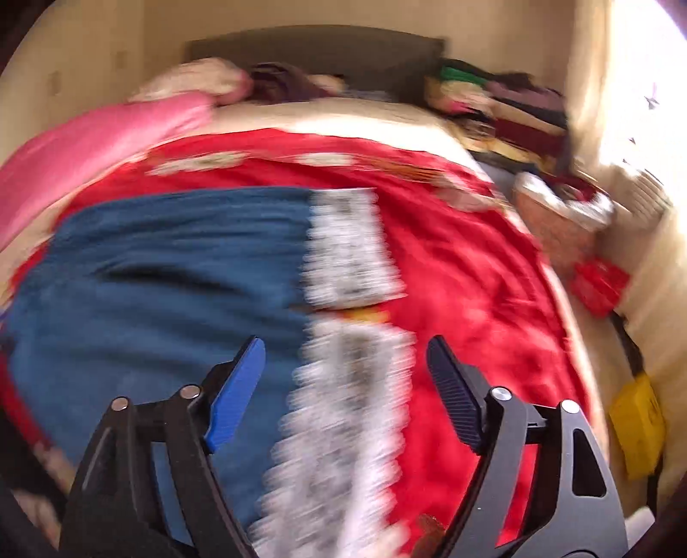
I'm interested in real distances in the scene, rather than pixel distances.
How far is pixel [418, 160] from pixel [208, 222]?
about 43.1cm

Pixel [166, 387] or pixel [208, 222]: which one is farther away from the camera?
pixel [208, 222]

Depth reading at pixel [320, 54]?
about 142.2cm

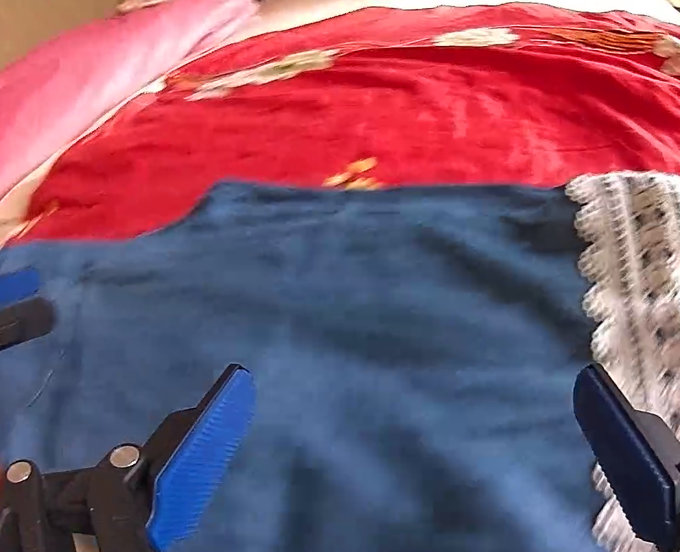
How far is pixel [292, 389] from pixel [246, 472]?
about 4.0cm

Pixel [306, 211] or pixel [292, 389]: which one is farther away from the camera?
pixel [306, 211]

Depth reading at pixel [593, 151]?
about 23.0cm

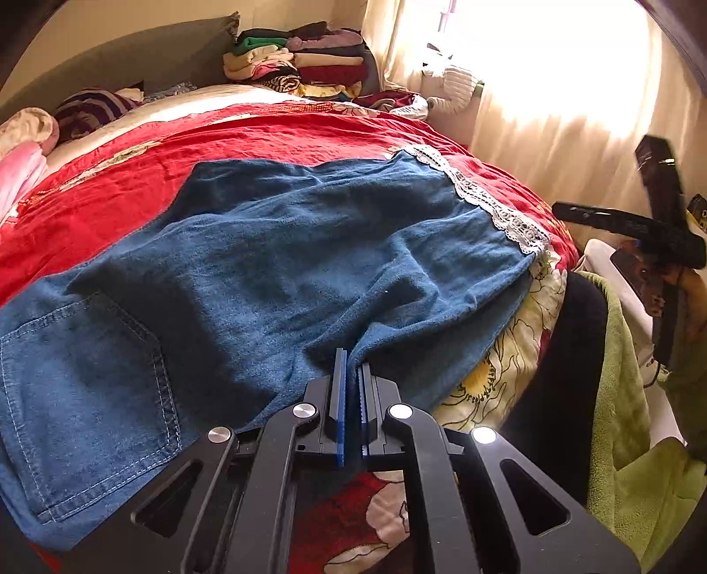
How far is pixel [219, 253] from pixel [374, 100]?
about 177.9cm

Pixel [251, 316] or pixel [468, 374]: which one is farther away from the camera?
pixel [468, 374]

Depth reading at pixel [397, 519]?
about 9.9cm

